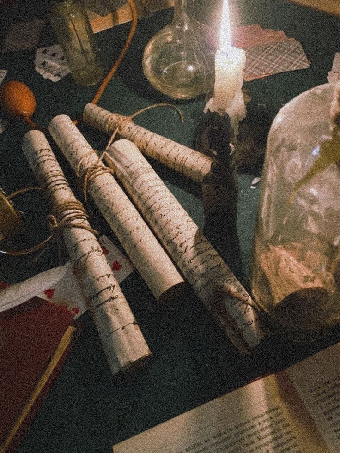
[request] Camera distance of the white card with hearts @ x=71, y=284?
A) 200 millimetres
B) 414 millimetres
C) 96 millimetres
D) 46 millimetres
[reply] B)
